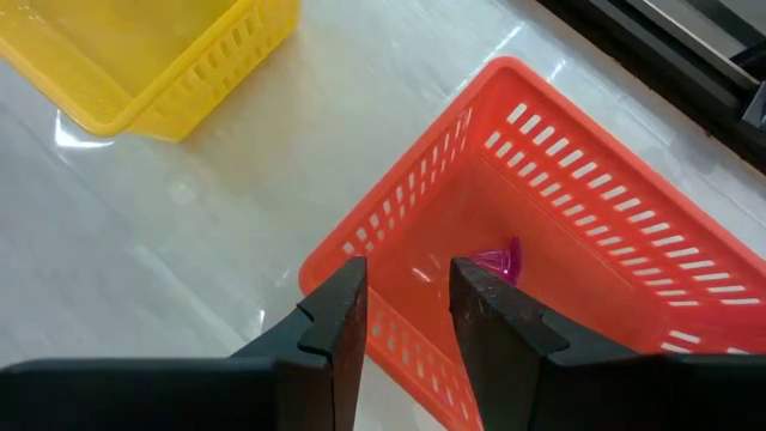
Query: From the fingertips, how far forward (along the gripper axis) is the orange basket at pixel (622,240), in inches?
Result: ~2.3 in
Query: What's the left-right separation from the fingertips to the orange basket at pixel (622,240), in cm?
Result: 9.5 cm to the right
